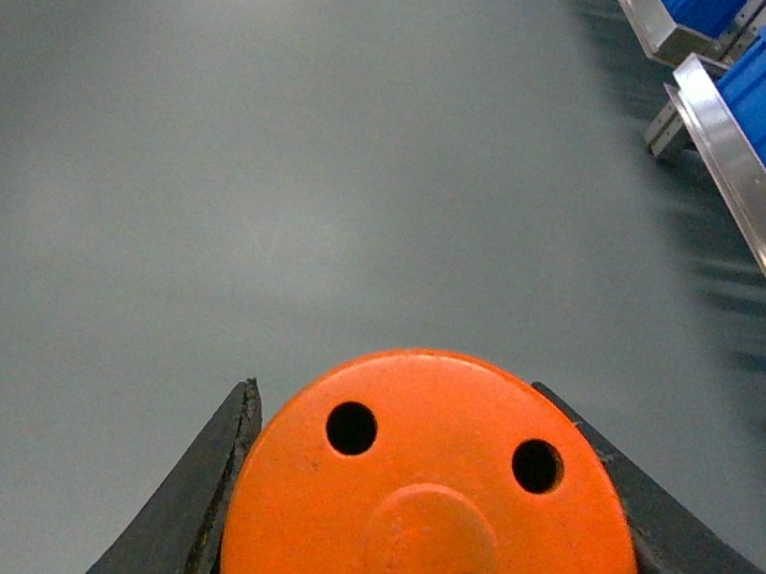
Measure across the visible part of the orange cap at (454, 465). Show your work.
Actual size ≈ 4.1 cm
Endpoints: (245, 465), (600, 465)
Size in pixels = 600 - 245 = 355 px
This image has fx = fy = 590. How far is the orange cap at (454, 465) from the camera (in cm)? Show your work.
Distance = focal length * actual size / size in pixels = 590 * 4.1 / 355 = 6.8 cm
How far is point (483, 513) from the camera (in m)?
0.062
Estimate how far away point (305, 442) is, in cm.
6.9
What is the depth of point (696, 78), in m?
1.477
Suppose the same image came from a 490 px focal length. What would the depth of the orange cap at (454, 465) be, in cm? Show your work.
Distance = focal length * actual size / size in pixels = 490 * 4.1 / 355 = 5.7 cm
